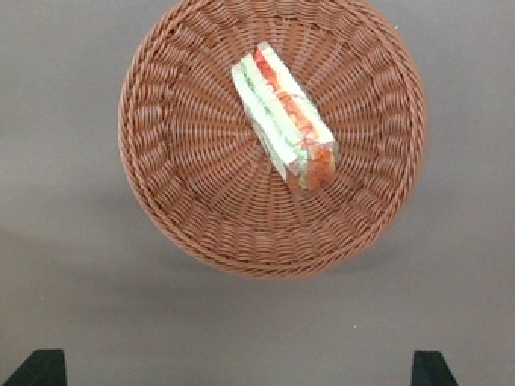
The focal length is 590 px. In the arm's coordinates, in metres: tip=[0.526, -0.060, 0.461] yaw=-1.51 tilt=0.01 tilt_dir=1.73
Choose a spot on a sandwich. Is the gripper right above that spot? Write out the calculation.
Sandwich: at (284, 115)
Spot straight below the gripper: (275, 164)
Error right in the image ≈ 0.007 m
Error up in the image ≈ 0.042 m
Image right, in the arm's axes = (cos(yaw), sin(yaw)) = (cos(-1.51), sin(-1.51)) = (0.061, -0.998)
Image up, in the arm's axes = (-sin(yaw), cos(yaw)) = (0.998, 0.061)
Move = error right × image right + error up × image up = 0.007 × (0.061, -0.998) + 0.042 × (0.998, 0.061) = (0.042, -0.004) m
Goal = tip + move = (0.526, -0.060) + (0.042, -0.004) = (0.568, -0.064) m
Distance to move = √(0.042² + (-0.004)²) = 0.042 m
Lined up (within 0.02 m)? 0.042 ≥ 0.02, so no
